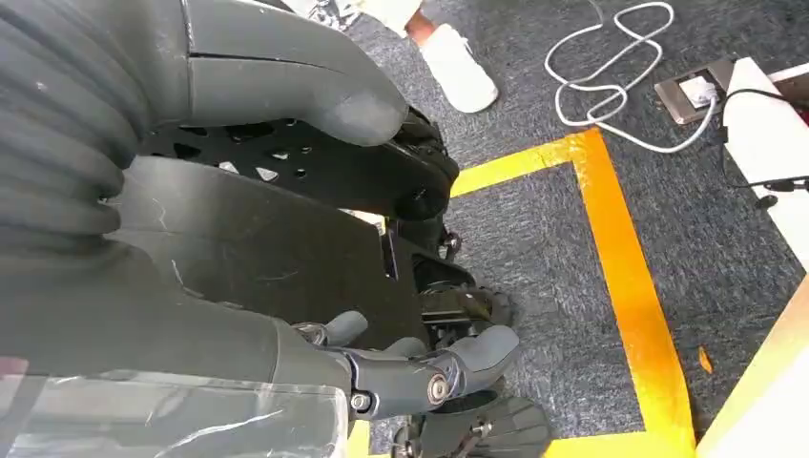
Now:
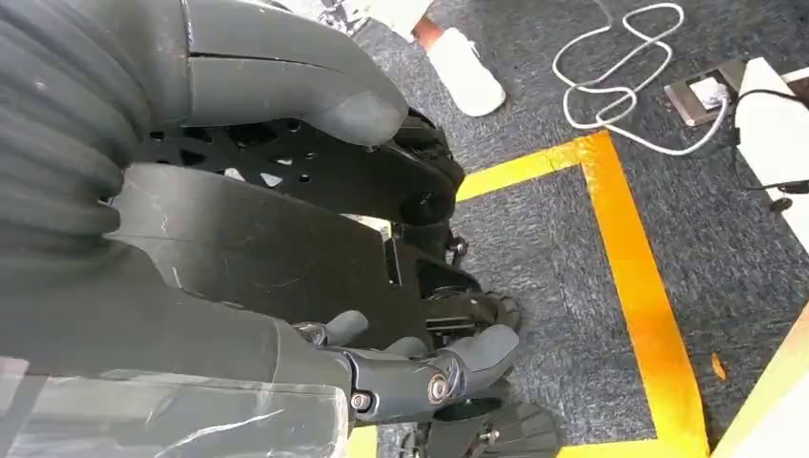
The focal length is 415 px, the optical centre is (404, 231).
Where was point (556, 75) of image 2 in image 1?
[548, 73]
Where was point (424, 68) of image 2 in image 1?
[416, 64]
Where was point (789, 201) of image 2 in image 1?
[774, 199]
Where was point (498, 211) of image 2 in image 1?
[490, 207]
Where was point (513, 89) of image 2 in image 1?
[506, 86]
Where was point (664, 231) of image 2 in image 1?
[653, 228]
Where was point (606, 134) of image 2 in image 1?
[597, 131]
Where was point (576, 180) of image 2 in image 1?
[568, 177]
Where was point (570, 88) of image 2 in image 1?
[562, 85]
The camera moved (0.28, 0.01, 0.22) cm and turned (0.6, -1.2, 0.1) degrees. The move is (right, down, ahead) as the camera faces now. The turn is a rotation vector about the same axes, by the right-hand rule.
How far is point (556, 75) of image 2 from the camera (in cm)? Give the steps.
Same point in image 1: (548, 73)
Lens distortion: small
Without the rotation = (548, 73) rotated by (-0.6, 1.2, -0.1) degrees = (557, 77)
Disparity in y = 77 - 75 = 2 px, too small to triangulate
Depth by eye ~ 92.6 cm
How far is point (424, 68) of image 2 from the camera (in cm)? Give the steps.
Same point in image 1: (416, 64)
Lens distortion: small
Without the rotation = (416, 64) rotated by (-0.6, 1.2, -0.1) degrees = (424, 69)
Disparity in y = 69 - 68 = 1 px, too small to triangulate
Depth by eye ~ 114.1 cm
